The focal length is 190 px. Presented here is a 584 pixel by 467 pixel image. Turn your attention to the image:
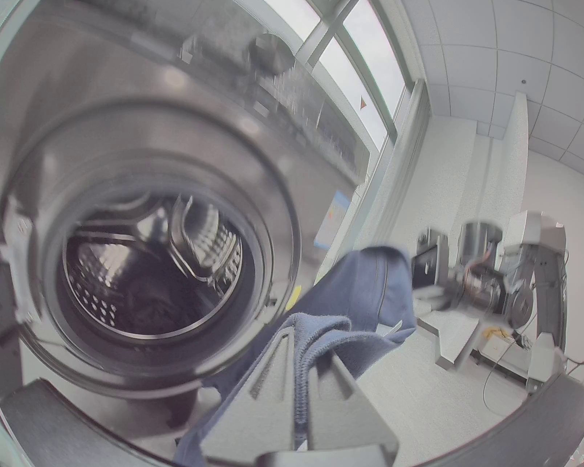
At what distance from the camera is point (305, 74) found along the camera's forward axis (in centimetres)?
21.7

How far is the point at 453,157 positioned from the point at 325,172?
2773mm

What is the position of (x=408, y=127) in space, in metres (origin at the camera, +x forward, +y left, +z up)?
(1.757, -1.324, 1.212)

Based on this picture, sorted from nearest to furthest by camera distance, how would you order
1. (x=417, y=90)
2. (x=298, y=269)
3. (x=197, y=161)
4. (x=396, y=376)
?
(x=197, y=161) → (x=298, y=269) → (x=396, y=376) → (x=417, y=90)

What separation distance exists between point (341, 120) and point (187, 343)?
0.501m

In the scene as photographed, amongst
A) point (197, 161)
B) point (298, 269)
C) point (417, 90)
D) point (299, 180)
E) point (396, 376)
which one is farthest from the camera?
point (417, 90)

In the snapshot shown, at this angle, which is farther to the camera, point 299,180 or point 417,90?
point 417,90

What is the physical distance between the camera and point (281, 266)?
341 millimetres

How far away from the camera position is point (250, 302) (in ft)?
1.063

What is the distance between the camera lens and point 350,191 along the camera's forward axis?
382 millimetres

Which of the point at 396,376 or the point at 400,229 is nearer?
the point at 396,376

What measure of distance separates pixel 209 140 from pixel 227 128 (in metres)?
0.024

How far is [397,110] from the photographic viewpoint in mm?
1867

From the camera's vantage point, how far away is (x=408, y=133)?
1.756 m

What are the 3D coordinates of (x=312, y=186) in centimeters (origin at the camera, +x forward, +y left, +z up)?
(30.7, -3.5, 7.9)

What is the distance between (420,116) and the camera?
1851 mm

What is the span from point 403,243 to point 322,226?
2267 millimetres

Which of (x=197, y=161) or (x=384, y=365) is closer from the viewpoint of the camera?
(x=197, y=161)

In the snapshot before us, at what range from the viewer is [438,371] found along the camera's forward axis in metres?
1.084

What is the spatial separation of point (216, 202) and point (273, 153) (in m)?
0.099

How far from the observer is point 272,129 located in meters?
0.220

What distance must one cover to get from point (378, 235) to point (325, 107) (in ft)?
6.322

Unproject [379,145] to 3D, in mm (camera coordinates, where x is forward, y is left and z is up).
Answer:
(1900, -996, 1001)
